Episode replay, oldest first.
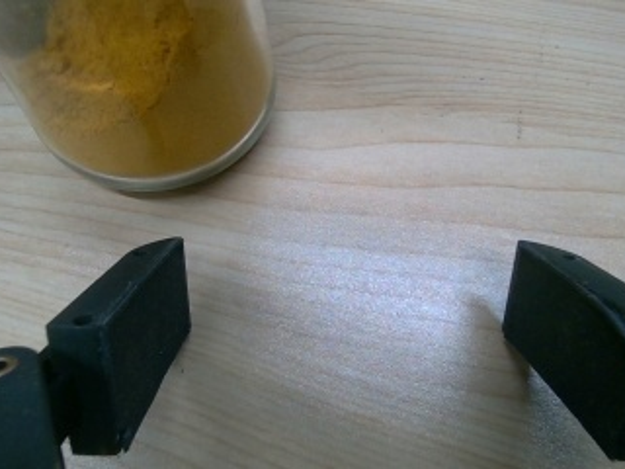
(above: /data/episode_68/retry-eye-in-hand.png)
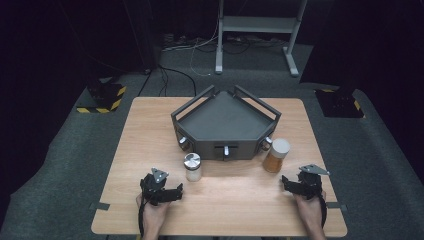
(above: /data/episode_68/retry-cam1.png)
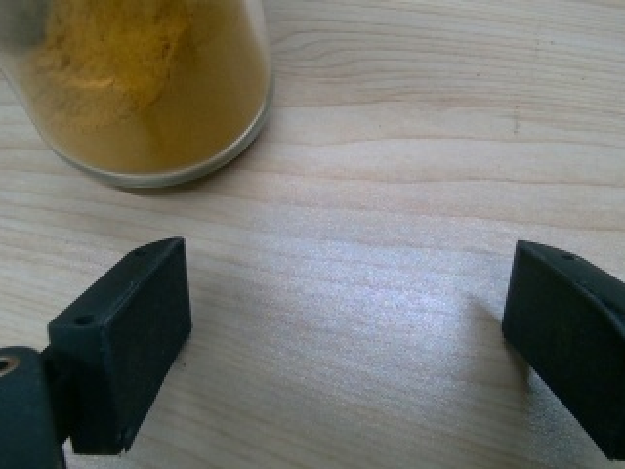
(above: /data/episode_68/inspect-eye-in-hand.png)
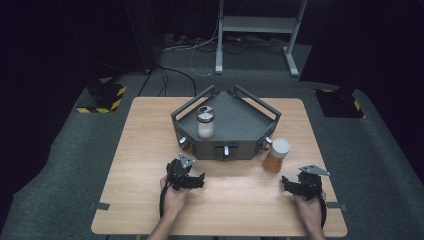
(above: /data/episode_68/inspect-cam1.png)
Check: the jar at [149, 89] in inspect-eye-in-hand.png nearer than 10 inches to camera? yes
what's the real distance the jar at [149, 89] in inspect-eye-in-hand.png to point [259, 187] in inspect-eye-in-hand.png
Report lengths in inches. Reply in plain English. The estimated distance from point [259, 187] in inspect-eye-in-hand.png to the jar at [149, 89] in inspect-eye-in-hand.png is 2.0 inches.
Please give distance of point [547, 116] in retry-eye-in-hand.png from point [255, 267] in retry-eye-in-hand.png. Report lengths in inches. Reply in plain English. Straight-line distance, point [547, 116] in retry-eye-in-hand.png to point [255, 267] in retry-eye-in-hand.png: 5.0 inches.
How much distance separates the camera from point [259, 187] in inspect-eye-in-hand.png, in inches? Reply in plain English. Measured from the camera, point [259, 187] in inspect-eye-in-hand.png is 6.2 inches away.
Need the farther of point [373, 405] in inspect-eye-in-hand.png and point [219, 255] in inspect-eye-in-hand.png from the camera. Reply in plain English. As for point [373, 405] in inspect-eye-in-hand.png and point [219, 255] in inspect-eye-in-hand.png, the farther away is point [219, 255] in inspect-eye-in-hand.png.
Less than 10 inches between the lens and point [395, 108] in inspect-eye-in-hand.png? yes
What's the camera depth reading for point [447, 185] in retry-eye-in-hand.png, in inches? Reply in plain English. The distance from the camera to point [447, 185] in retry-eye-in-hand.png comes out to 6.1 inches.
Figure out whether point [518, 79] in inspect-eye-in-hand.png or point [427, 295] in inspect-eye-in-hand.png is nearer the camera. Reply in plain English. Out of point [427, 295] in inspect-eye-in-hand.png and point [518, 79] in inspect-eye-in-hand.png, closest to the camera is point [427, 295] in inspect-eye-in-hand.png.
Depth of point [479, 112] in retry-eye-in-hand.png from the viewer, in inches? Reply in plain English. From where the picture was taken, point [479, 112] in retry-eye-in-hand.png is about 6.6 inches away.
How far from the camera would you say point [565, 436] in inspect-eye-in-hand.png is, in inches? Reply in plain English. The camera is separated from point [565, 436] in inspect-eye-in-hand.png by 4.7 inches.
